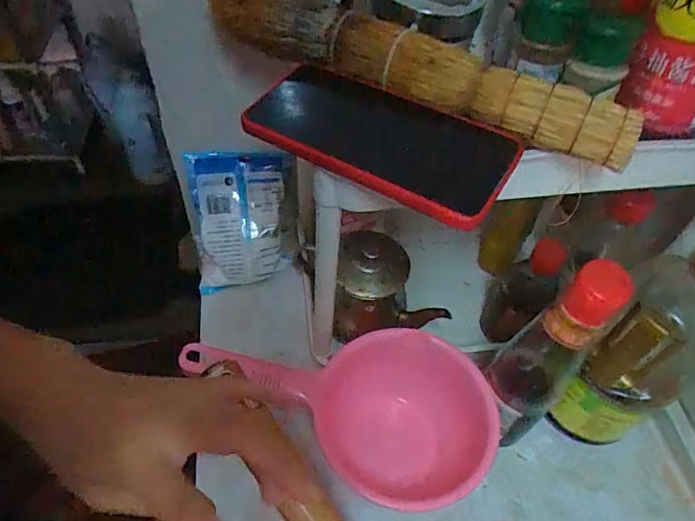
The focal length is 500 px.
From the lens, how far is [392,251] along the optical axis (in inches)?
20.48

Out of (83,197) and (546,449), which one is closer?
(546,449)

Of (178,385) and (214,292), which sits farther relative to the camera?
(214,292)

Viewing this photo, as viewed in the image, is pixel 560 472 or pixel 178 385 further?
pixel 560 472

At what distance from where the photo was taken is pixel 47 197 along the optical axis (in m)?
0.619

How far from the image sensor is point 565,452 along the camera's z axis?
1.669ft

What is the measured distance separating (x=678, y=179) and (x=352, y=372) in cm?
30.6

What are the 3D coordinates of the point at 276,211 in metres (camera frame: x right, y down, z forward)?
(-0.084, -0.058, 0.594)

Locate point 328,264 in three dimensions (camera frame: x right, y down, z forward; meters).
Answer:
(-0.015, 0.003, 0.403)

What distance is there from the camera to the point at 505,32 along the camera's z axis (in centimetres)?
38.3

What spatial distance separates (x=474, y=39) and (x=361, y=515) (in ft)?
1.381

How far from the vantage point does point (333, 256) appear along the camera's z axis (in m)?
0.396

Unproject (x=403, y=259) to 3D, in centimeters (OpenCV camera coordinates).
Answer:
(5.8, -0.1, 52.6)

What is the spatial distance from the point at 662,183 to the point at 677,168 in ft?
0.048

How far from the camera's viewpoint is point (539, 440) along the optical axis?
512 millimetres

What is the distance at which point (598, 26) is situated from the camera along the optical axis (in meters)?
0.341

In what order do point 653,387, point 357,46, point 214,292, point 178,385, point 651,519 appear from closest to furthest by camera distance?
1. point 178,385
2. point 357,46
3. point 653,387
4. point 651,519
5. point 214,292

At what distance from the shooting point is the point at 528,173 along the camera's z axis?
0.334m

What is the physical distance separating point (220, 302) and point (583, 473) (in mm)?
433

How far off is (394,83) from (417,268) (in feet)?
1.221

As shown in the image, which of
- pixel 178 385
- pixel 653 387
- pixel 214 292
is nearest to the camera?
pixel 178 385

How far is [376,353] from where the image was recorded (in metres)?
0.471

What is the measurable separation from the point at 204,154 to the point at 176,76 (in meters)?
0.095
